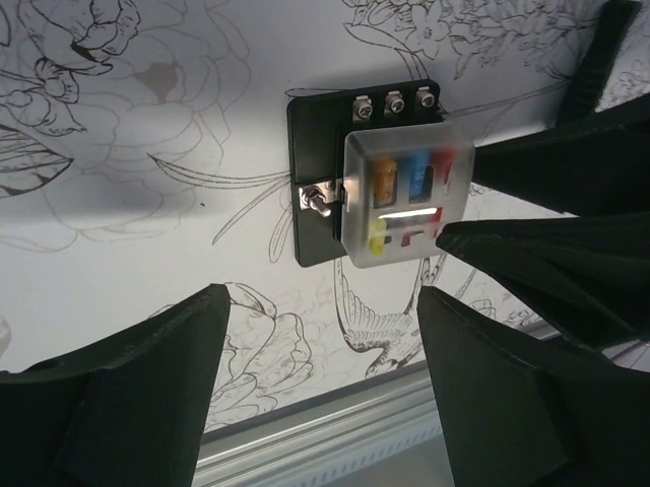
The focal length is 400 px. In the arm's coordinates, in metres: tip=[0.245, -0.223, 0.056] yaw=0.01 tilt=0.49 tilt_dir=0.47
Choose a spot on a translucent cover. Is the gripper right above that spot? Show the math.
Translucent cover: at (407, 175)
Where the gripper would land: (266, 224)
Gap right in the image ≈ 0.052 m
Gap up in the image ≈ 0.028 m
Image right, in the arm's axes = (cos(yaw), sin(yaw)) = (cos(0.01), sin(0.01)) = (1.000, 0.010)
Image up, in the arm's axes = (-sin(yaw), cos(yaw)) = (-0.010, 1.000)
Move = gap right × image right + gap up × image up = 0.052 × (1.000, 0.010) + 0.028 × (-0.010, 1.000) = (0.052, 0.029) m
Target = tip + move = (0.245, -0.223) + (0.052, 0.029) = (0.297, -0.194) m
Length of the move = √(0.052² + 0.029²) = 0.060 m
Lined up (within 0.02 m)? 0.060 ≥ 0.02, so no
